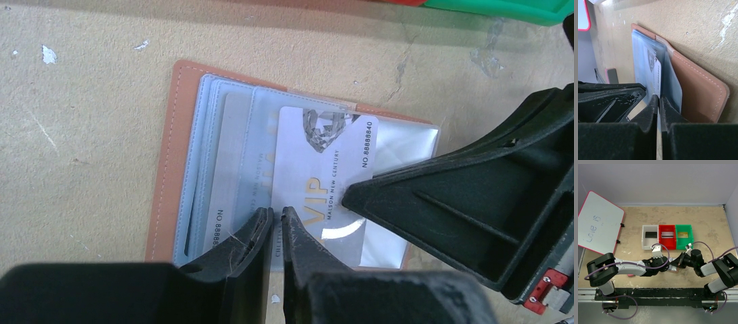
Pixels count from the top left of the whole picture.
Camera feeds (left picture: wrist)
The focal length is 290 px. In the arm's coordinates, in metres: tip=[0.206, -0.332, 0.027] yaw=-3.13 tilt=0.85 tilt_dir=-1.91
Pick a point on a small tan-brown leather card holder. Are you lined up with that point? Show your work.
Small tan-brown leather card holder: pixel (163, 175)
Spot straight below the gripper: (265, 207)
Gap right in the image ≈ -0.053 m
Gap up in the image ≈ 0.020 m
Image right, in the arm's axes = (cos(yaw), sin(yaw)) = (cos(-3.13), sin(-3.13)) = (-1.000, -0.012)
Image up, in the arm's axes = (-sin(yaw), cos(yaw)) = (0.012, -1.000)
Move = gap right × image right + gap up × image up = -0.053 × (-1.000, -0.012) + 0.020 × (0.012, -1.000) = (0.053, -0.019) m
Goal = tip + move = (0.206, -0.332) + (0.053, -0.019) = (0.259, -0.351) m
Distance to move = √(0.053² + (-0.019)²) = 0.056 m
Lined up (within 0.02 m)? 0.056 ≥ 0.02, so no
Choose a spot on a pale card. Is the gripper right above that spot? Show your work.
Pale card: pixel (232, 163)
Spot straight below the gripper: (265, 207)
Gap right in the image ≈ -0.021 m
Gap up in the image ≈ 0.026 m
Image right, in the arm's axes = (cos(yaw), sin(yaw)) = (cos(-3.13), sin(-3.13)) = (-1.000, -0.012)
Image up, in the arm's axes = (-sin(yaw), cos(yaw)) = (0.012, -1.000)
Move = gap right × image right + gap up × image up = -0.021 × (-1.000, -0.012) + 0.026 × (0.012, -1.000) = (0.021, -0.026) m
Goal = tip + move = (0.206, -0.332) + (0.021, -0.026) = (0.227, -0.358) m
Distance to move = √(0.021² + (-0.026)²) = 0.033 m
Lined up (within 0.02 m)? 0.033 ≥ 0.02, so no
